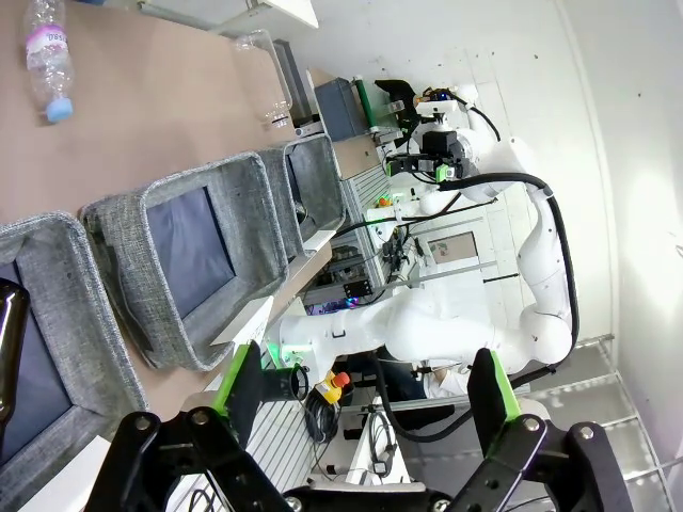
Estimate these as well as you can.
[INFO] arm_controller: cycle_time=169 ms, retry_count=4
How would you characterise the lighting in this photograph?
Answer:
The scene is brightly lit, with the white walls appearing especially bright.
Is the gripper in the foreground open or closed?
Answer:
The gripper is open, as its two fingers are spread well apart.
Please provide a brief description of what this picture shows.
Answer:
The picture, which appears rotated sideways, shows a white robotic arm in a workspace beside a brown surface holding grey fabric bins and a plastic bottle, with black and green gripper fingers in the foreground.
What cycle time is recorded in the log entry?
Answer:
The recorded cycle time is 169 ms.
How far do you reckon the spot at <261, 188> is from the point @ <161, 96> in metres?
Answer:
Approx. 0.27 m.
